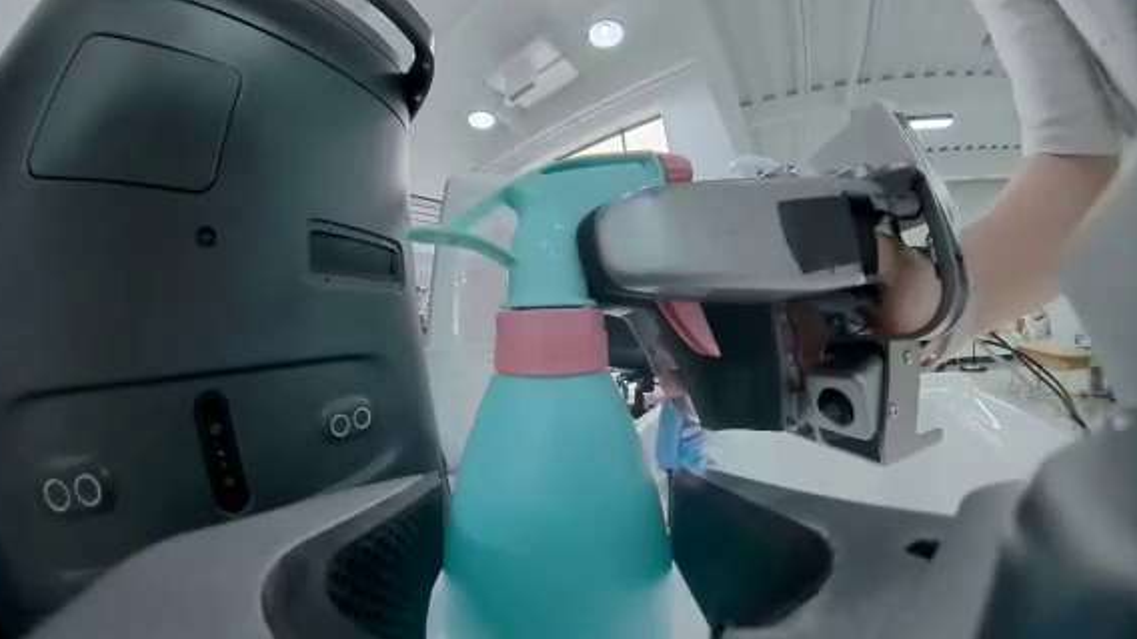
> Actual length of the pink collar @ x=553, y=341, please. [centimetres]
Around 2.8 cm, longest side.
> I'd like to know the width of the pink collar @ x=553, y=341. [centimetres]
roughly 1.5 cm
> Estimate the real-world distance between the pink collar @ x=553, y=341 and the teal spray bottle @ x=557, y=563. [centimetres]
Around 5.3 cm.
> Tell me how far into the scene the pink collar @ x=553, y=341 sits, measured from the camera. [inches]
The camera is 2.7 in from the pink collar @ x=553, y=341.
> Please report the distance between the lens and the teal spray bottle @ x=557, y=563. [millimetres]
60 mm, roughly.
